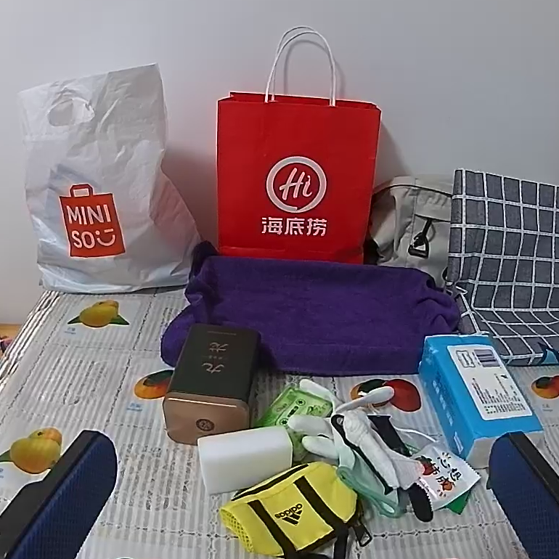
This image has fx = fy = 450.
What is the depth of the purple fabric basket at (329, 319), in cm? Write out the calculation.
Physical size ≈ 36.3 cm
Opposite edges: (188, 303), (457, 323)
Apparent size = √((457 − 188)² + (323 − 303)²) = 270 px
Depth = focal length × physical size / apparent size = 450 × 36.3 / 270 = 60.5 cm
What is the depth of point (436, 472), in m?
0.39
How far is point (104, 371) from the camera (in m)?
0.50
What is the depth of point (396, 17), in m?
0.60
